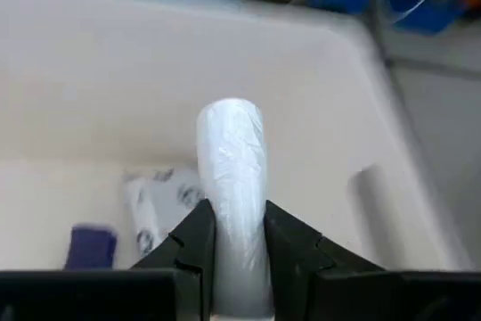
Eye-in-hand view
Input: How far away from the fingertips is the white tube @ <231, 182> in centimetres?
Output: ~2.0 centimetres
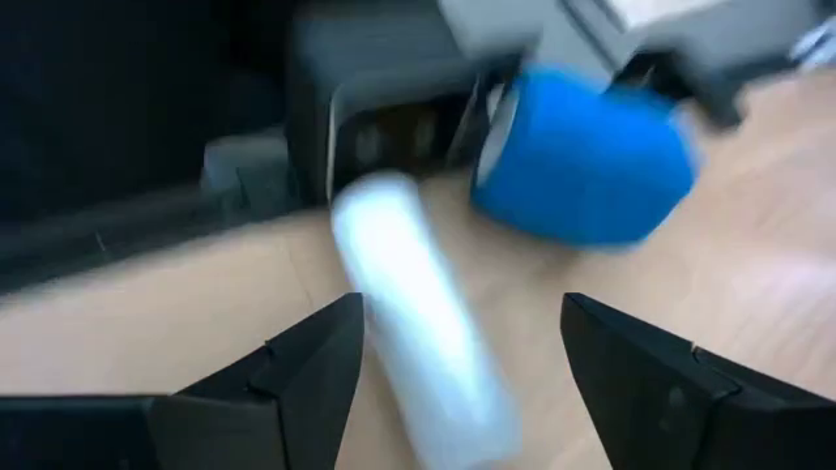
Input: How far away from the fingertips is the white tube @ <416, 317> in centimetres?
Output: ~1.2 centimetres
